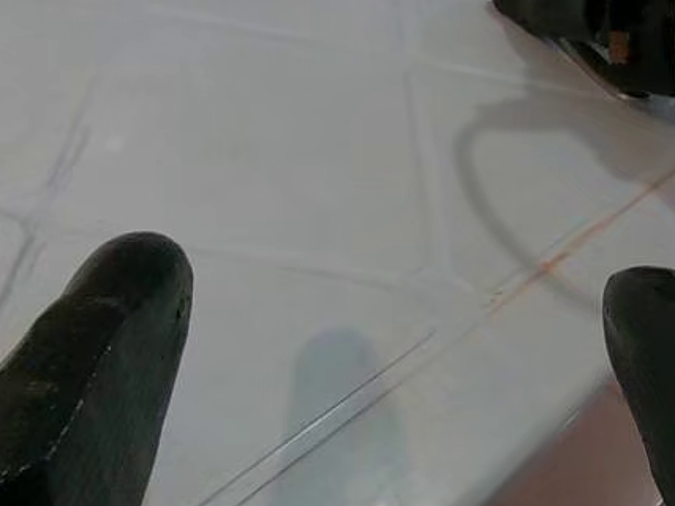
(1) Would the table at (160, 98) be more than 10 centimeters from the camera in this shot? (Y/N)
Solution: Y
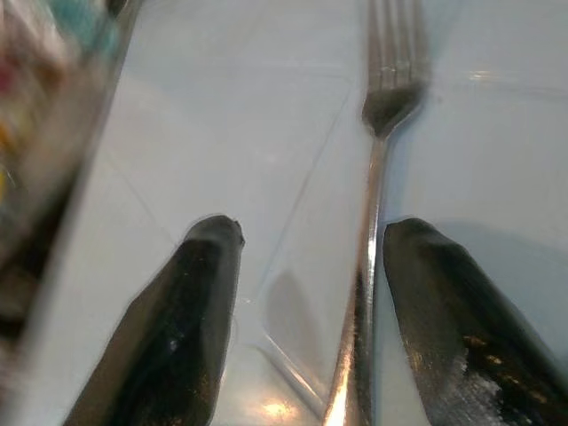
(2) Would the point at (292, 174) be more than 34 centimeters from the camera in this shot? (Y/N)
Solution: N
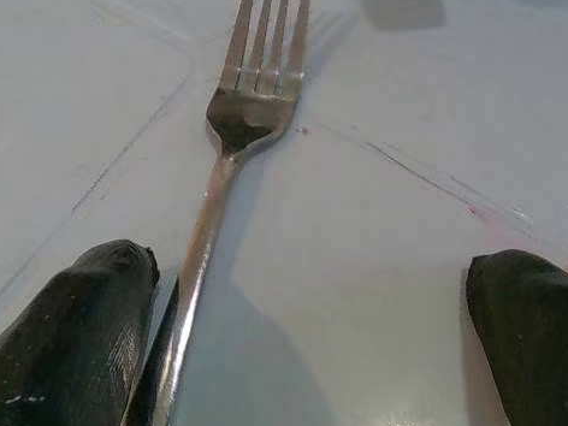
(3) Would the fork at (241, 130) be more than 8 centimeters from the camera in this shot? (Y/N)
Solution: Y
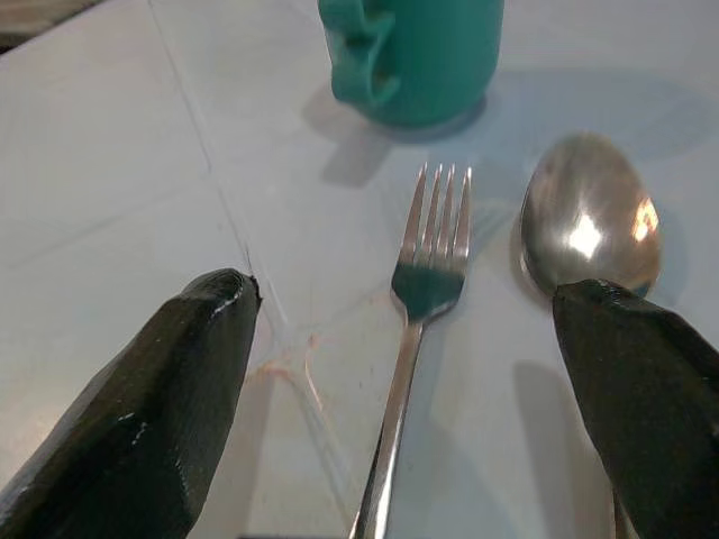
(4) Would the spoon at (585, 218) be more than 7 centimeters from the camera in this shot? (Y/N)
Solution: Y
